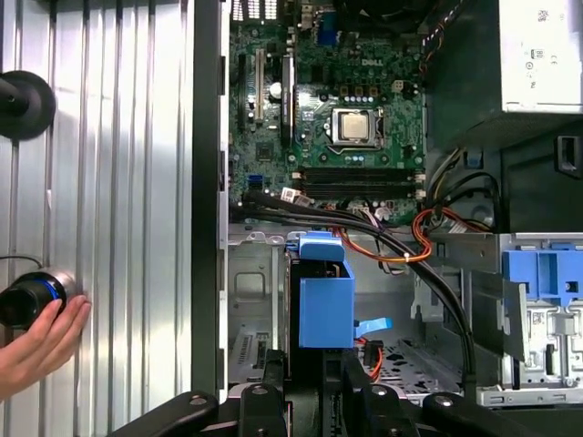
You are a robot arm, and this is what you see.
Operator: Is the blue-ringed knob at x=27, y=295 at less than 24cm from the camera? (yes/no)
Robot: No
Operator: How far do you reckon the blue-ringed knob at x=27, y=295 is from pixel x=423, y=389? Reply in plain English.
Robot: As the crow flies, the blue-ringed knob at x=27, y=295 to pixel x=423, y=389 is 41.0cm.
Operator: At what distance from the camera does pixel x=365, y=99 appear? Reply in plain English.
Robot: In camera coordinates, pixel x=365, y=99 has a depth of 43.6cm.
